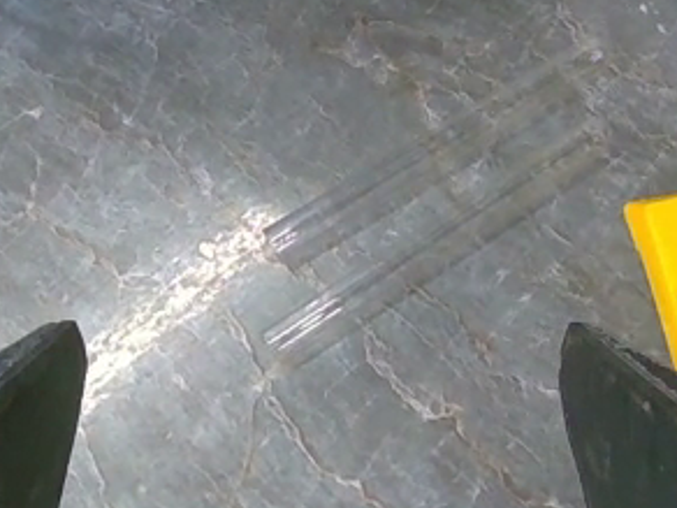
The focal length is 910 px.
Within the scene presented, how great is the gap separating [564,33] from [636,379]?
0.262m

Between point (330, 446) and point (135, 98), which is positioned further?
point (135, 98)

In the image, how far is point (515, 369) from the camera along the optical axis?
32.7 cm

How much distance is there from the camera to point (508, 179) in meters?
0.342

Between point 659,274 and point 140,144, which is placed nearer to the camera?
point 659,274

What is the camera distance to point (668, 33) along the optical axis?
34.6 cm

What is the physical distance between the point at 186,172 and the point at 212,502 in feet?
0.416

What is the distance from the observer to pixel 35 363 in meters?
0.126

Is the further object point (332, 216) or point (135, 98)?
point (135, 98)

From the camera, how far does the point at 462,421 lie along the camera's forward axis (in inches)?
12.81

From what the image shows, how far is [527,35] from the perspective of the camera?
0.354 meters

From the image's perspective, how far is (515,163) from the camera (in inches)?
13.51

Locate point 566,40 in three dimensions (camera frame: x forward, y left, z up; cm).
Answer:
(35.1, -8.9, 8.3)

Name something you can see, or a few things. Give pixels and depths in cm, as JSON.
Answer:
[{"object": "yellow rack", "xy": [675, 233], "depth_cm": 31.6}]

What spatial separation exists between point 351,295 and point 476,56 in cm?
10.6

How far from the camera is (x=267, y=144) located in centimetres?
35.9

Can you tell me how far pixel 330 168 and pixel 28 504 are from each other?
24.2cm

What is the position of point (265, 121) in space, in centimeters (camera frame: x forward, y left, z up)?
(36.1, 2.9, 5.3)
